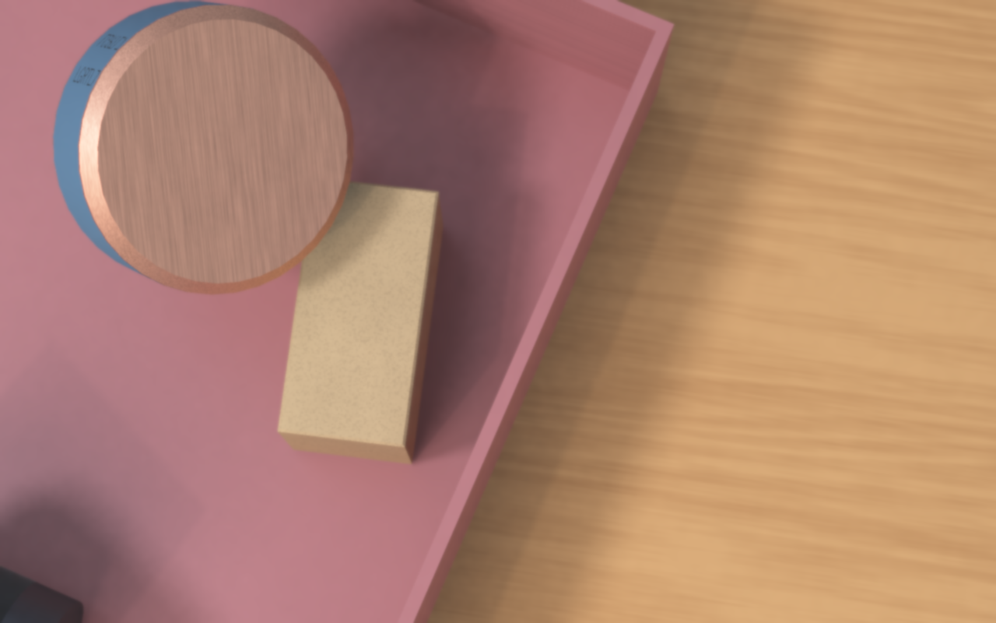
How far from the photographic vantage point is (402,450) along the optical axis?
0.668 metres

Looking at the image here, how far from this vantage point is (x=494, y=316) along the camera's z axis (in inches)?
28.16

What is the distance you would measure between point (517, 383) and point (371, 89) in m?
0.140

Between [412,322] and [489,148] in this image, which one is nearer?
[412,322]

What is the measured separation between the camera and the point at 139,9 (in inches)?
28.92

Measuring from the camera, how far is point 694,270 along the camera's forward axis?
2.364ft

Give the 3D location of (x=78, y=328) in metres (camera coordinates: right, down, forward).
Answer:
(-0.139, 0.006, 0.715)

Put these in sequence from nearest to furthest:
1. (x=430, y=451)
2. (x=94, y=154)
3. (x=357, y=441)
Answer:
(x=94, y=154)
(x=357, y=441)
(x=430, y=451)

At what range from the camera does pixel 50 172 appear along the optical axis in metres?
0.725

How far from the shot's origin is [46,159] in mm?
726

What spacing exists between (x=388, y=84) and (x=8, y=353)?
0.156 metres

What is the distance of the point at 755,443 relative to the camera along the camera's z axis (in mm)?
710

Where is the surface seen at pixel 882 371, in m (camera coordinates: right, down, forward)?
(0.128, 0.020, 0.714)

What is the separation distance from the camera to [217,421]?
0.709m

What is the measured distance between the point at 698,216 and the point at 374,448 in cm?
14.0

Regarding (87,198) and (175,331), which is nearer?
(87,198)

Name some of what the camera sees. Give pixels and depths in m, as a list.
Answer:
- can [203, 146]: 0.622 m
